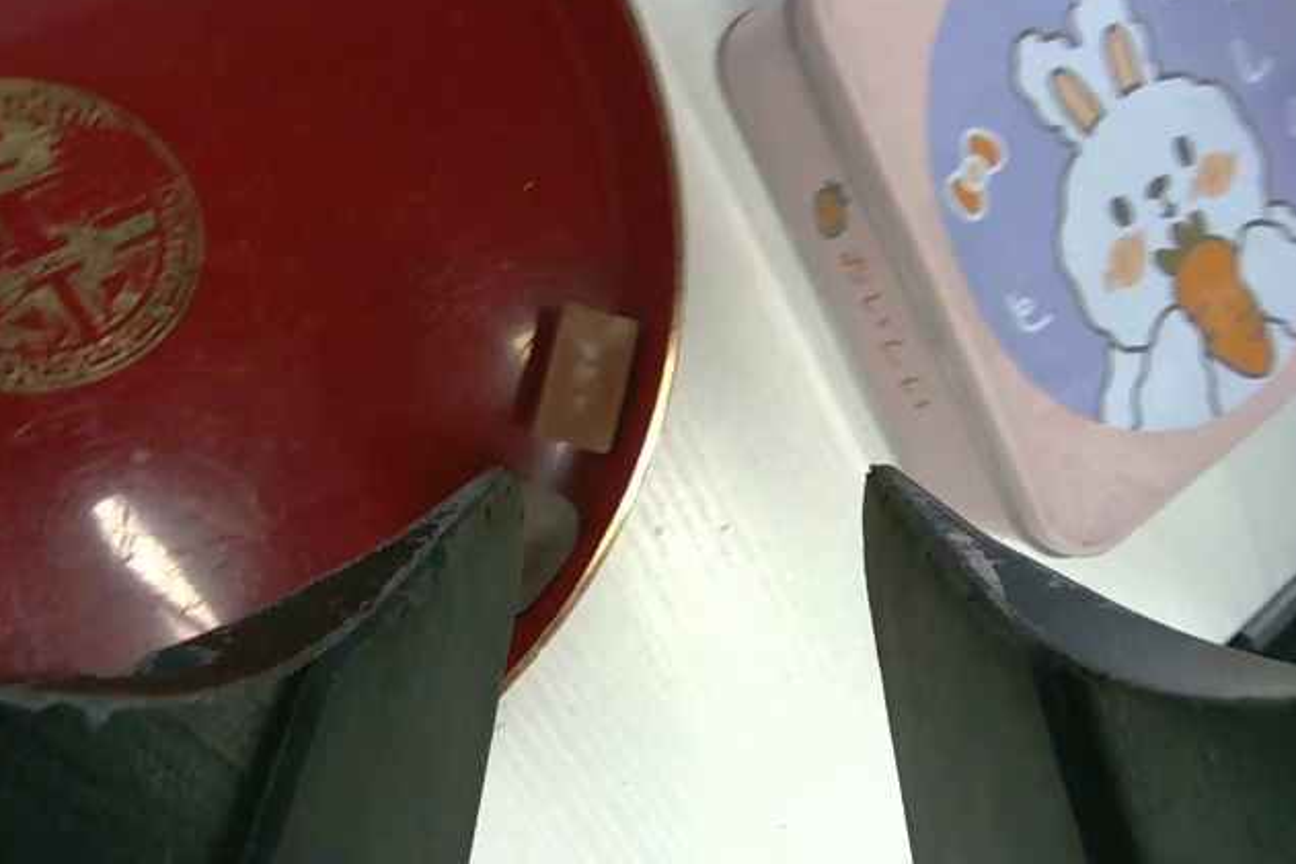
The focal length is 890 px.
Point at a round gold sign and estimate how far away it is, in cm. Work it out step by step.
Pixel: (13, 261)
Opposite edges: (15, 79), (15, 393)
Size in pixels = 393 - 79 = 314 px
Physical size ≈ 7.1 cm
Distance from the camera = focal length × physical size / size in pixels = 890 × 7.1 / 314 = 20.1 cm
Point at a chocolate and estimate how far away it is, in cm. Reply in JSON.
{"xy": [584, 372], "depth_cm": 23.2}
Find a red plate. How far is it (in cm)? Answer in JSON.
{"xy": [329, 62], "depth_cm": 22.4}
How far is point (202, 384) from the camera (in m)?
0.213
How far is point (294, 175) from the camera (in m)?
0.221
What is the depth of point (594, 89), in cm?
24.6
